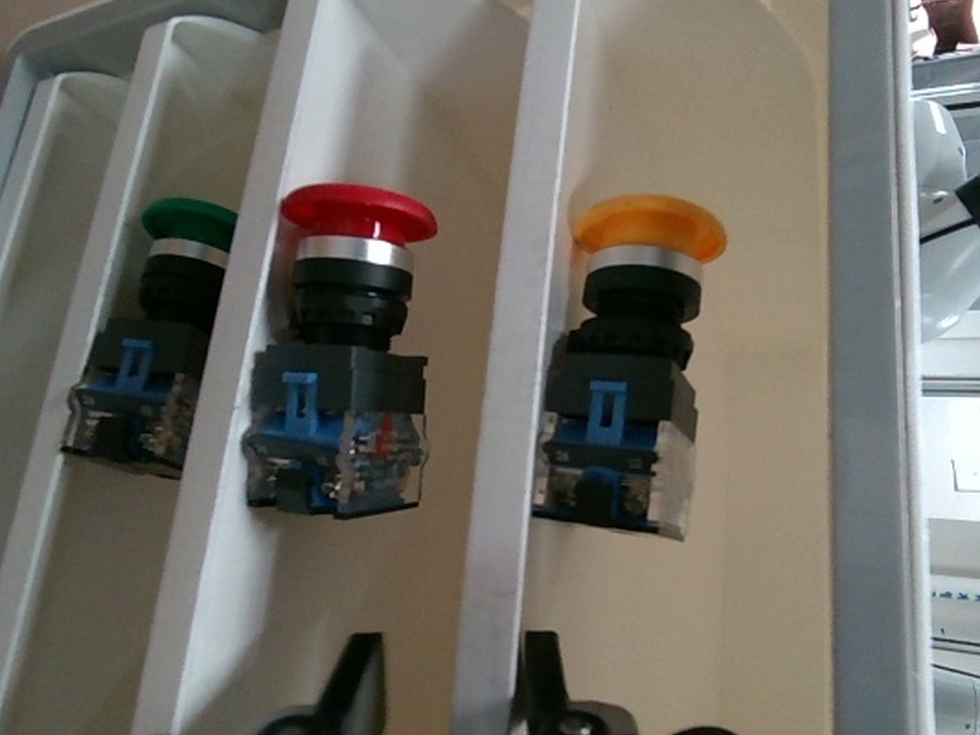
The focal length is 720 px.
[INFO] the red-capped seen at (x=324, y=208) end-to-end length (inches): 1.4
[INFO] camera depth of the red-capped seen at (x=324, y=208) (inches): 6.5
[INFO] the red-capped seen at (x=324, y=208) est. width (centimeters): 1.1
